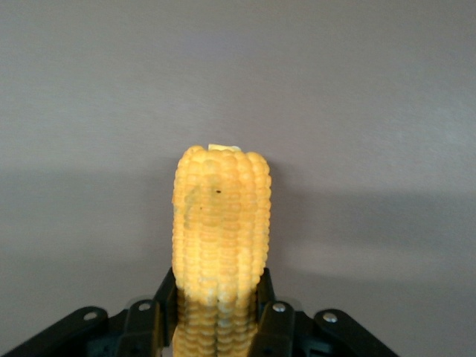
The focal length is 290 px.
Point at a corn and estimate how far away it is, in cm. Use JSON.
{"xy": [222, 191], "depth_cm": 12.6}
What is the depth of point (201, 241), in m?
0.127
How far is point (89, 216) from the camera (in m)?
0.177
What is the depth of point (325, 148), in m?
0.165
